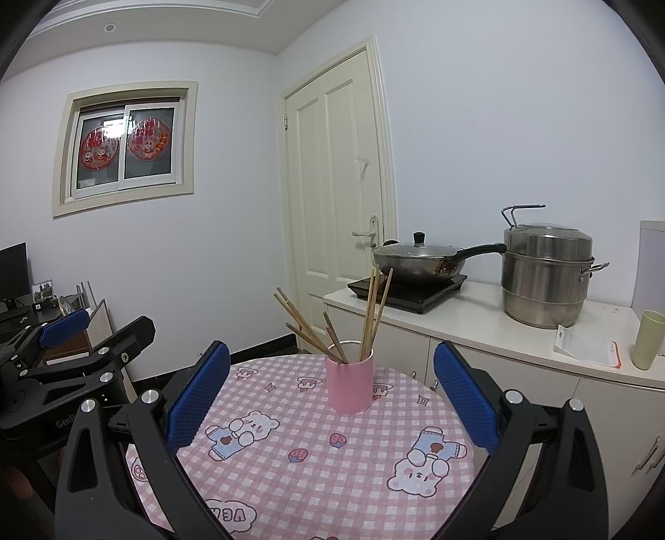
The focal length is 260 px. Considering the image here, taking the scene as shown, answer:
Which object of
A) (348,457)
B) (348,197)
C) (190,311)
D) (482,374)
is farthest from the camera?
(190,311)

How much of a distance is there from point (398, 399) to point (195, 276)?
5.007 ft

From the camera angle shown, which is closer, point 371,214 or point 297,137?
point 371,214

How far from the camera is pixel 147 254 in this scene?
1.31 metres

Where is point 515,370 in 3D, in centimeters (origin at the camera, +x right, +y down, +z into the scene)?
(37.7, 20.5, 39.6)

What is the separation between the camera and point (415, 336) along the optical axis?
595mm

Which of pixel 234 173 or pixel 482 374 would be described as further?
pixel 234 173

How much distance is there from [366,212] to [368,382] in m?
1.03

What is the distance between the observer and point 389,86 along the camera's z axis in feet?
3.29

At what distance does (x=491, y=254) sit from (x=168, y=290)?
177.4 cm

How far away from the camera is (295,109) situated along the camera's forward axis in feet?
5.20

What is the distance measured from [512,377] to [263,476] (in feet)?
1.62

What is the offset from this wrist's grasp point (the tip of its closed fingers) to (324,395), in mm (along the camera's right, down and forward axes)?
(-14, 204, 324)

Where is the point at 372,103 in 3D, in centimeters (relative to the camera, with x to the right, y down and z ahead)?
(21.1, -85.5, 109.9)

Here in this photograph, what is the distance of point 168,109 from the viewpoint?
1.28 meters

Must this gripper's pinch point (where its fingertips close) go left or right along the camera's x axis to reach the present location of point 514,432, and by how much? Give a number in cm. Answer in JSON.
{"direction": "right", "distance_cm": 5.4}

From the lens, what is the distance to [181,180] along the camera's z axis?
1412mm

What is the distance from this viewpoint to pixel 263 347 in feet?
6.24

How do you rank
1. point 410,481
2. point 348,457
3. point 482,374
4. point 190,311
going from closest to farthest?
point 482,374 → point 410,481 → point 348,457 → point 190,311

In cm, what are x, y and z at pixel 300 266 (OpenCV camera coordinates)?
(-22.5, -2.8, 185.7)

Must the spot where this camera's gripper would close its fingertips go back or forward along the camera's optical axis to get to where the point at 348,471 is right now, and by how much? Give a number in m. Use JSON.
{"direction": "forward", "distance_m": 0.143}

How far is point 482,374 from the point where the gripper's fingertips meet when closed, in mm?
75

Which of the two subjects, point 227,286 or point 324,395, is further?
point 227,286

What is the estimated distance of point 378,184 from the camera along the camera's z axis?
1198mm

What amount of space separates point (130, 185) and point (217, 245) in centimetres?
76.5

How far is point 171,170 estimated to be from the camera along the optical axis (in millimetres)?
1400

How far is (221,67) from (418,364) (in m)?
2.21
